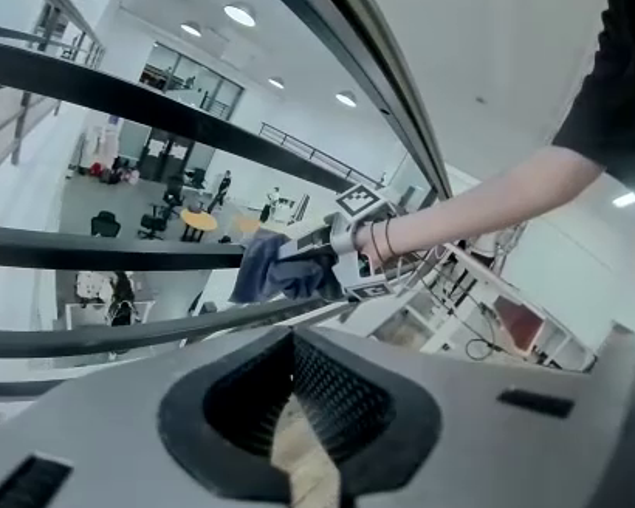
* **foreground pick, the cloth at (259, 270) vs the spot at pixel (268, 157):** The spot at pixel (268, 157).
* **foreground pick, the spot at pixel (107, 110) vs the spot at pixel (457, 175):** The spot at pixel (107, 110).
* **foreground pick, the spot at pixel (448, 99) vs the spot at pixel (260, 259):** The spot at pixel (260, 259).
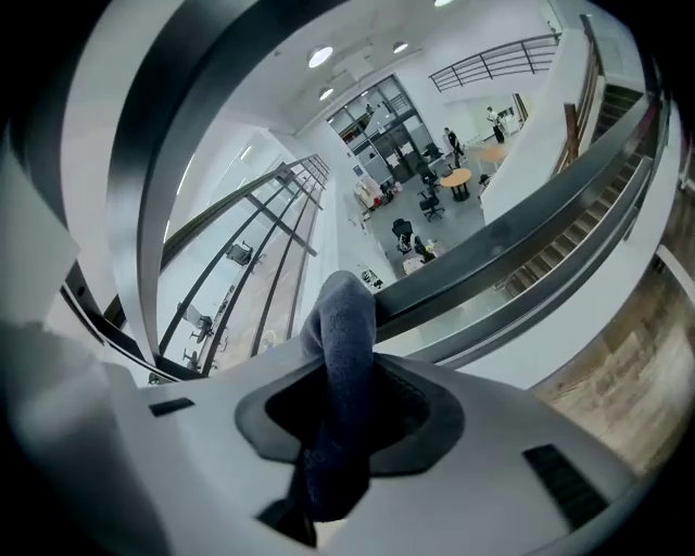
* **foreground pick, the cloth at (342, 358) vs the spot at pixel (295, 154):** The cloth at (342, 358).
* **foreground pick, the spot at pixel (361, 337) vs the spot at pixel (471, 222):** The spot at pixel (361, 337).
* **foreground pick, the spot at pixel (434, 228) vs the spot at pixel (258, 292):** The spot at pixel (258, 292).
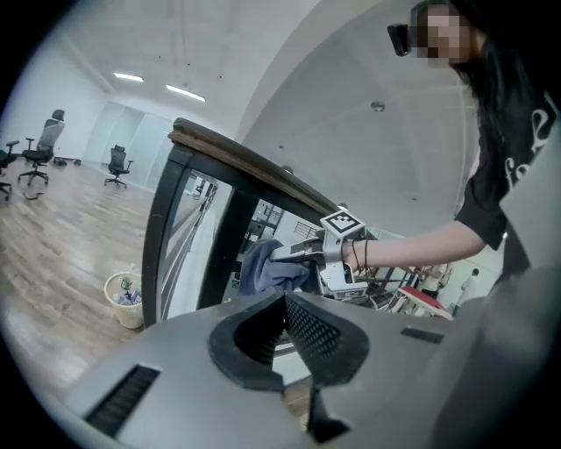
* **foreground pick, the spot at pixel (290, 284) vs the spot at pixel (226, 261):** The spot at pixel (290, 284).
